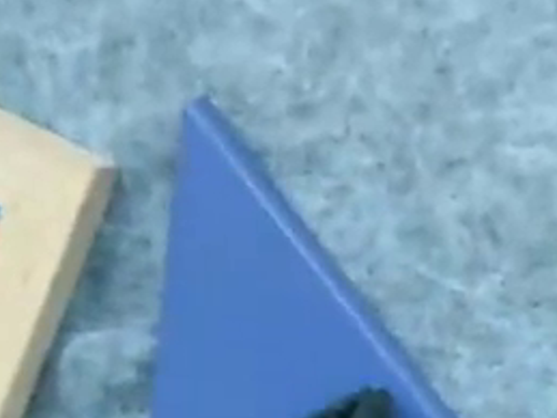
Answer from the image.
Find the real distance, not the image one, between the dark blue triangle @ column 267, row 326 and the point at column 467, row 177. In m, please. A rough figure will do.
Roughly 0.03 m.
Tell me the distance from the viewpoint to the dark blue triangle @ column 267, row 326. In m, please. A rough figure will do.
Roughly 0.13 m.
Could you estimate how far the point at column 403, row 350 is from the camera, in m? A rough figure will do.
Roughly 0.13 m.
